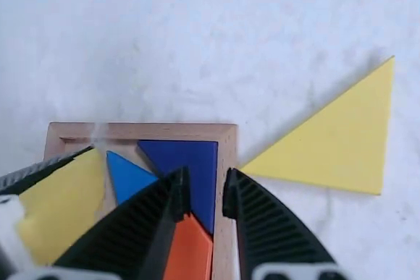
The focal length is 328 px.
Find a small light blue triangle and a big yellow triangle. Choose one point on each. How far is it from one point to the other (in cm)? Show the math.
Small light blue triangle: pixel (127, 174), depth ≈ 18.9 cm
Big yellow triangle: pixel (336, 142), depth ≈ 16.7 cm
Gap in the image plane ≈ 11.2 cm
Depth gap = 18.9 - 16.7 = 2.2 cm
Distance = √(gap in the image plane² + depth gap²) = √(11.2² + 2.2²) = 11.4 cm
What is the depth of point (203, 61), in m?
0.200
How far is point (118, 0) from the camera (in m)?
0.225
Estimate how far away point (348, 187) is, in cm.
16.2
